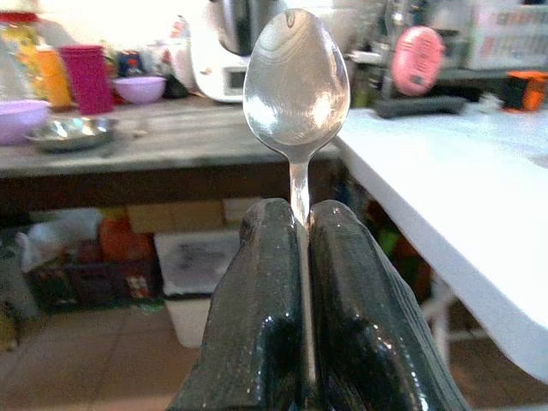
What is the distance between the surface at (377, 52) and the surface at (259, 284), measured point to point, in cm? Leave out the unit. 100.9
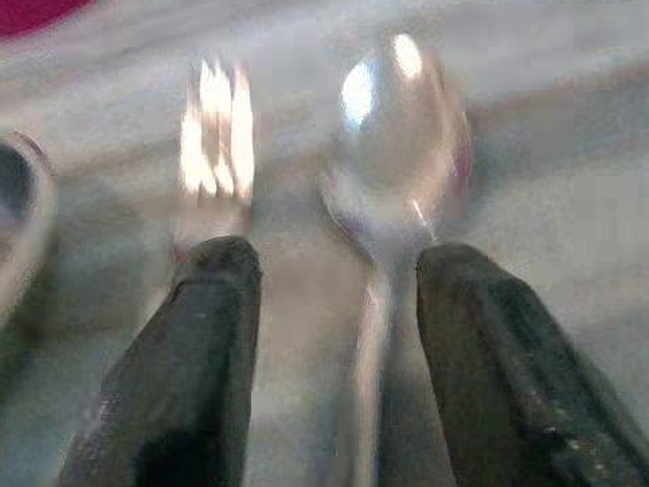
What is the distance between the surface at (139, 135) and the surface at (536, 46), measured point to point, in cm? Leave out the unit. 14.4
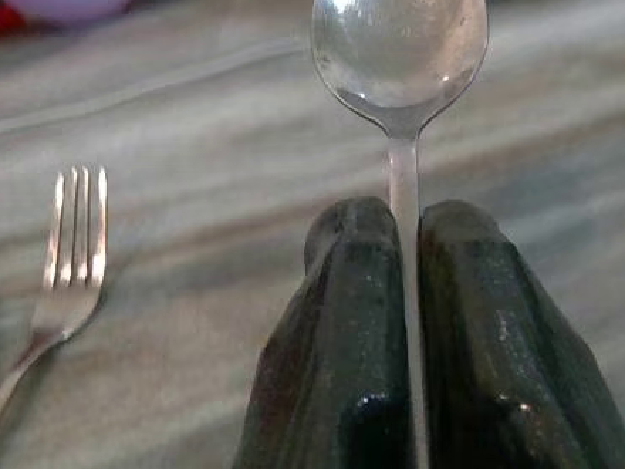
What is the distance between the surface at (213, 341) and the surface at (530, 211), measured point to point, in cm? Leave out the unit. 11.6
